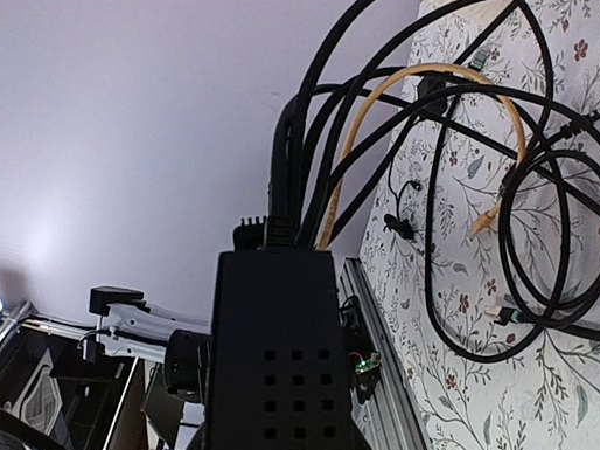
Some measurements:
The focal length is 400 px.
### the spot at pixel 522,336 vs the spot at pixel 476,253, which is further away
spot at pixel 476,253

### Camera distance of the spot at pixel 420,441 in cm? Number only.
37.4

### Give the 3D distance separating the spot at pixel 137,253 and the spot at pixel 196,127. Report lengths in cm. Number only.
29.8

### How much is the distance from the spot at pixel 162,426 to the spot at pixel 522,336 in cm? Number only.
99.3

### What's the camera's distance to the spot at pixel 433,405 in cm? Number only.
37.1

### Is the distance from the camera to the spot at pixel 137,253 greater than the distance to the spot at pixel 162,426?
no

